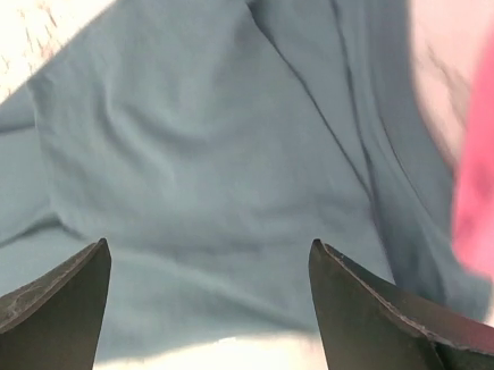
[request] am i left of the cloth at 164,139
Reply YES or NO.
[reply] NO
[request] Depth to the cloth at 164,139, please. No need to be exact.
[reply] about 32 centimeters
